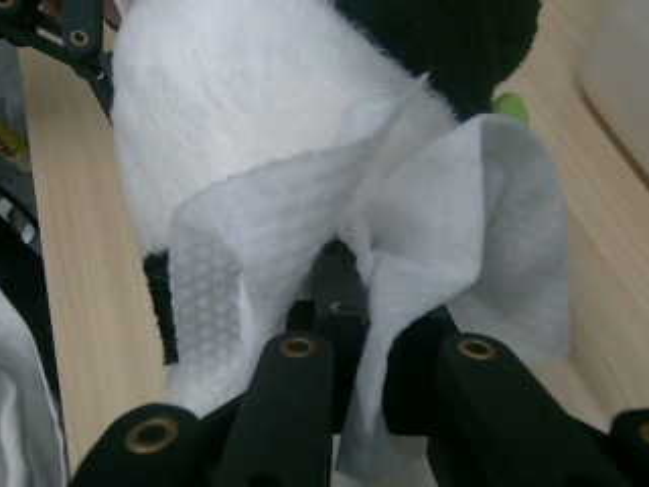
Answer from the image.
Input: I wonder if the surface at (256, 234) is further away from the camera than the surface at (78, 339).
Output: No
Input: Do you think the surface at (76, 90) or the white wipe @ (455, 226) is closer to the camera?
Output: The white wipe @ (455, 226)
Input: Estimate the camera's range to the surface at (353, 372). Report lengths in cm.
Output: 8.0cm
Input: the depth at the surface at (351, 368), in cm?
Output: 8.0cm
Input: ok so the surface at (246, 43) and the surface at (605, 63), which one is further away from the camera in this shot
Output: The surface at (605, 63)
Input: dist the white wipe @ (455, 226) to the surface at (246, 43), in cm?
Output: 7.0cm
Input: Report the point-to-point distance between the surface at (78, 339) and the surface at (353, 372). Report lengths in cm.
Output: 21.6cm
